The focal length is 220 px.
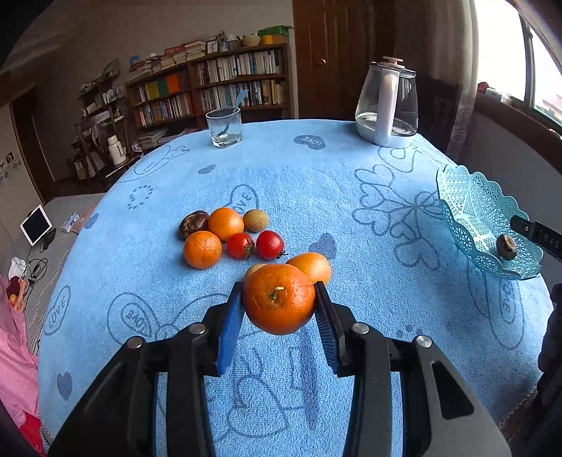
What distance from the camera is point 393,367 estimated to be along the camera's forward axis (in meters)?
0.062

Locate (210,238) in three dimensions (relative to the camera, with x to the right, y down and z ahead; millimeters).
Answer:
(-67, 7, 203)

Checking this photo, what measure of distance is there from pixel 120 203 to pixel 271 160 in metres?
0.279

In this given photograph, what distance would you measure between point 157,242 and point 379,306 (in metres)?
0.260

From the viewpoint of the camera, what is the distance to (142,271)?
8.29 inches

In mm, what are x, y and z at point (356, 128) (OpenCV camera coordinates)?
(195, -258, 473)

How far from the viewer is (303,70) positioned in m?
1.429

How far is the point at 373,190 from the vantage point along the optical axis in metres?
0.290

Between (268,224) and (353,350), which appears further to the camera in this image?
(268,224)

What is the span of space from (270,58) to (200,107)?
2.482 feet

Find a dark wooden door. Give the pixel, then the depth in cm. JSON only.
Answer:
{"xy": [334, 59], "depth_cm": 131.0}

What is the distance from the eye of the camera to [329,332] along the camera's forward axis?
0.080 m

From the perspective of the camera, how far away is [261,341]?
0.529ft

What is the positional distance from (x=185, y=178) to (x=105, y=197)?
18.0 centimetres

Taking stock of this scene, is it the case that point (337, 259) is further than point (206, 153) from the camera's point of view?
No

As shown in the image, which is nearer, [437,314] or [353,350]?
[353,350]

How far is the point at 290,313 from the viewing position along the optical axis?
9.7 cm

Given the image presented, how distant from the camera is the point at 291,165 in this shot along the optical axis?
346 mm
